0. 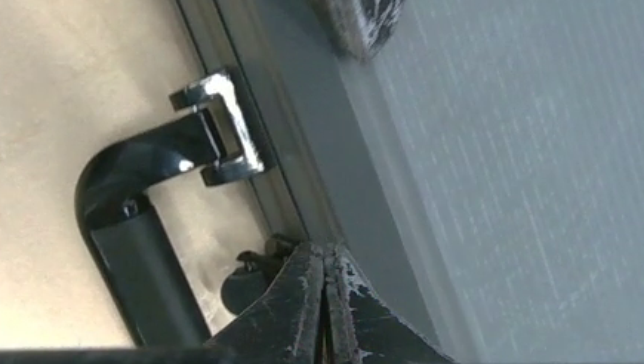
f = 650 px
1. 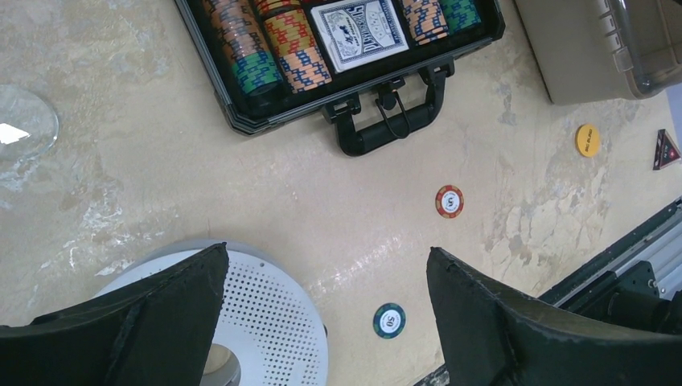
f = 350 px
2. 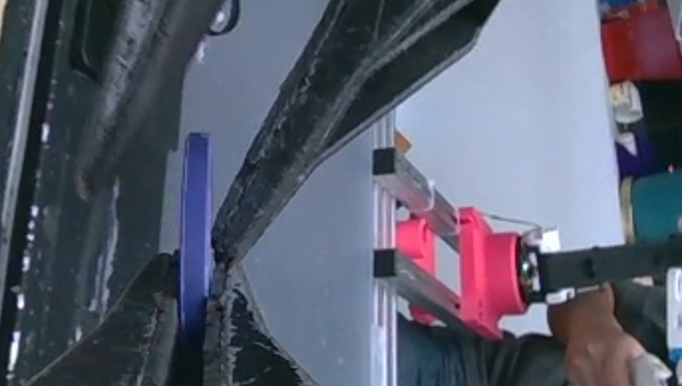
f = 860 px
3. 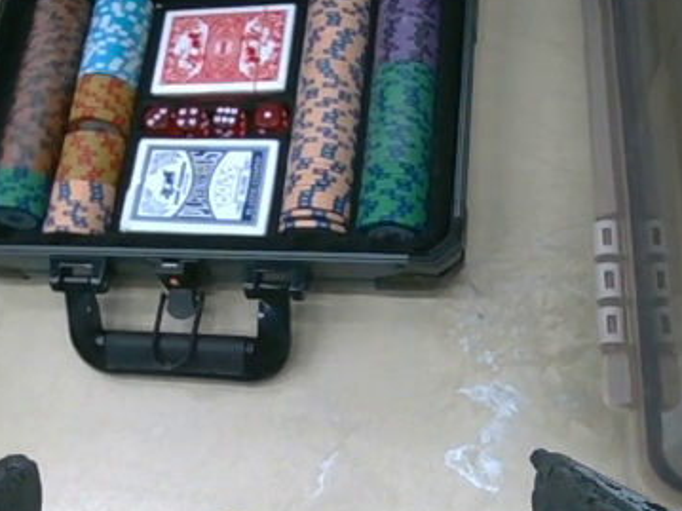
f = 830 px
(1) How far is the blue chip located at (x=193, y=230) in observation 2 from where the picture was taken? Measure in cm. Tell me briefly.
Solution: Somewhere near 12.6 cm.
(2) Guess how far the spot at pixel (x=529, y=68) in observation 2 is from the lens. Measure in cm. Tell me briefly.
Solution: I'd say 270.0 cm.
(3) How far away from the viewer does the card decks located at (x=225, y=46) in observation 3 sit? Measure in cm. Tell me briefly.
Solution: Close to 54.8 cm.
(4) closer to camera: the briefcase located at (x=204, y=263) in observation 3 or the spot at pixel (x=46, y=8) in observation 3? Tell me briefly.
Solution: The briefcase located at (x=204, y=263) in observation 3, I think.
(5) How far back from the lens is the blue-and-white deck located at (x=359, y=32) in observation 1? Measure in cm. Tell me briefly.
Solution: About 34.7 cm from the camera.
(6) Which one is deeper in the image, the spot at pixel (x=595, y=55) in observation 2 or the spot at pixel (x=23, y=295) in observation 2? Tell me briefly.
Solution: The spot at pixel (x=595, y=55) in observation 2 is farther.
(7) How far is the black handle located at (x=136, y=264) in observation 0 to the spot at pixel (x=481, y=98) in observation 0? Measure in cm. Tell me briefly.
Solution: Around 12.7 cm, point to point.
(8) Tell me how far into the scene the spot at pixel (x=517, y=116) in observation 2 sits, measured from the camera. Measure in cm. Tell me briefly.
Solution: That's 266.5 cm.
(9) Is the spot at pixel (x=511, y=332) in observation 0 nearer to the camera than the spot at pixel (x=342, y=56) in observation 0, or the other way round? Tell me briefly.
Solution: It's the spot at pixel (x=342, y=56) in observation 0.
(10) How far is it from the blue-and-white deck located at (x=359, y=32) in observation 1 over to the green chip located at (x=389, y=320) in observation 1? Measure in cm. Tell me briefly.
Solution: Best guess: 30.9 cm.
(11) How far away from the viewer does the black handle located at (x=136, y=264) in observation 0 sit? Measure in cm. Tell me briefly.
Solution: About 22.3 cm.
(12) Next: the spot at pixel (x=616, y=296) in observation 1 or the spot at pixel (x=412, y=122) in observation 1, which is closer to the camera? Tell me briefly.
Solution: Going with the spot at pixel (x=412, y=122) in observation 1.
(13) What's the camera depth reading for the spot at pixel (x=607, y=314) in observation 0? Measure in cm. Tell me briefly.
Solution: I'd say 20.2 cm.
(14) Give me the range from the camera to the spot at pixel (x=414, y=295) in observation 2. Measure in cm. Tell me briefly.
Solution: Roughly 99.3 cm.
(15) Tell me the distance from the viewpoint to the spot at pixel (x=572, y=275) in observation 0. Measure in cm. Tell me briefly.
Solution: The camera is 19.6 cm from the spot at pixel (x=572, y=275) in observation 0.
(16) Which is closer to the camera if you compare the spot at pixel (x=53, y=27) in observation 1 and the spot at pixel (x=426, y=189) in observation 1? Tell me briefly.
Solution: The spot at pixel (x=53, y=27) in observation 1 is the nearer one.
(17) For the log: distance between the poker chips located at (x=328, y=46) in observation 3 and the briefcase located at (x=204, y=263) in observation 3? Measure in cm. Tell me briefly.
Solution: About 15.2 cm apart.
